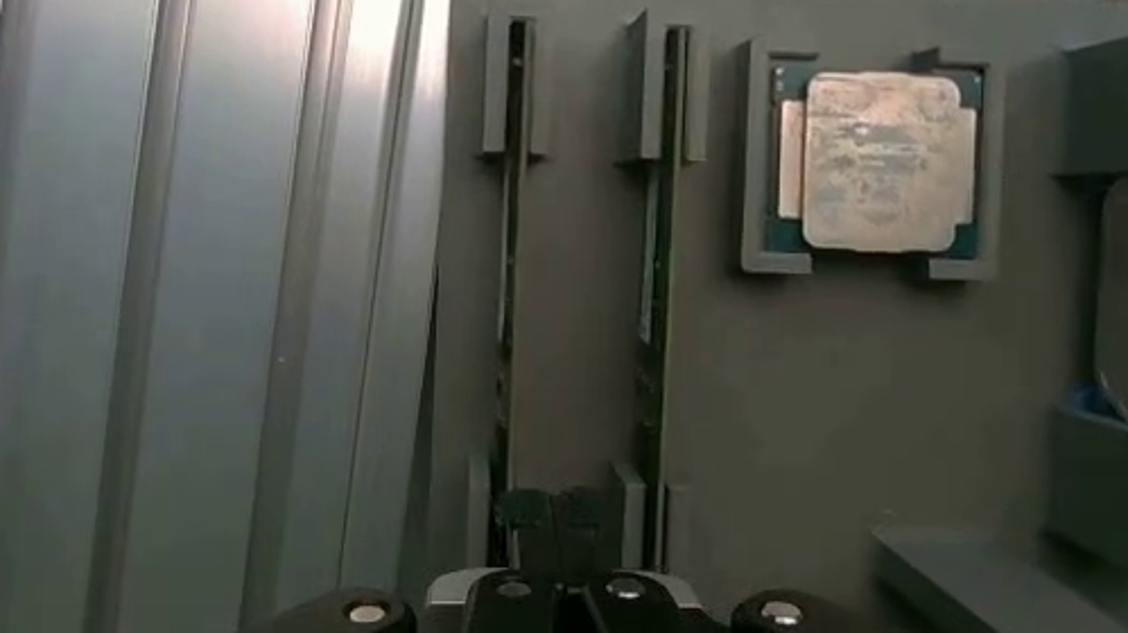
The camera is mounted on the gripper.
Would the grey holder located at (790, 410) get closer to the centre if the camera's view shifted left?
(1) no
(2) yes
1
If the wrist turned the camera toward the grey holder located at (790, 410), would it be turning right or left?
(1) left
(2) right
2
